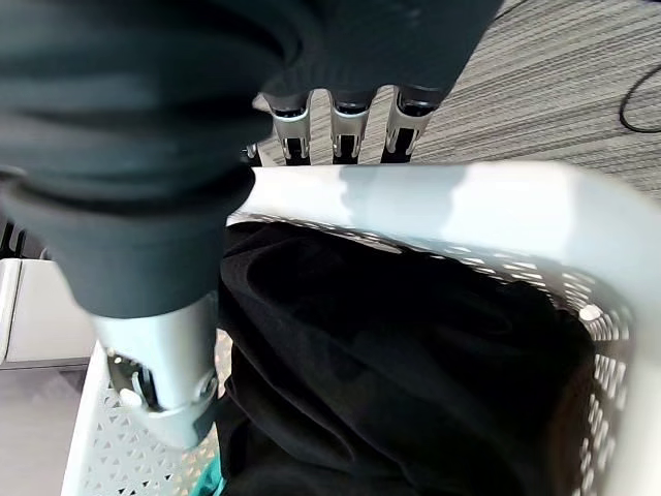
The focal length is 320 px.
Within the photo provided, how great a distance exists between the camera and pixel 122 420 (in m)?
0.221

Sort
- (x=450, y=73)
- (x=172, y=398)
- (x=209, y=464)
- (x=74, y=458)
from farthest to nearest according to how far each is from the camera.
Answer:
(x=209, y=464) > (x=74, y=458) > (x=450, y=73) > (x=172, y=398)

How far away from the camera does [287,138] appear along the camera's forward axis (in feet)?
0.415

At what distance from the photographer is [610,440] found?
6.9cm

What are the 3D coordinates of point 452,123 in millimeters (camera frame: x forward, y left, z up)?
(604, -256, 258)

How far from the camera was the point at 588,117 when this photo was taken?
47.5 centimetres

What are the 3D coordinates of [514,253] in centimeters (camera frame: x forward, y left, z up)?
(7.0, -4.3, 0.2)

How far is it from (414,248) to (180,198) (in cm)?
8.8

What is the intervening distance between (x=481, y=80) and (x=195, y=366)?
69.9 centimetres

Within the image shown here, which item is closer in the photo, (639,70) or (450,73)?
(450,73)

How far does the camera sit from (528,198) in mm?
63

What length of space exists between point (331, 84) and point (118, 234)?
0.064 metres

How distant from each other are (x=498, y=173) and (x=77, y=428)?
27.4 centimetres

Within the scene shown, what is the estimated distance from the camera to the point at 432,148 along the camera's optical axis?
0.624 metres

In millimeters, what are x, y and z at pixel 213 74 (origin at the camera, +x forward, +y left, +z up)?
(43, 13, 25)

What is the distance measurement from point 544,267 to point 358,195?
0.048 meters

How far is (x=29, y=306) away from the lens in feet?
1.480

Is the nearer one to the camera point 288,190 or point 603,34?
point 288,190

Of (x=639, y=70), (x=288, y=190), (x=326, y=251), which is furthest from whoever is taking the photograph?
(x=639, y=70)

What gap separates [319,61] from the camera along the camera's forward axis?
2.68 inches

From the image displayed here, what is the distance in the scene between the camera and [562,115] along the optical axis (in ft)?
1.628

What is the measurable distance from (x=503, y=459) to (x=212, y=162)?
124 millimetres

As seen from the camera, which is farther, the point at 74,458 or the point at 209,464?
the point at 209,464
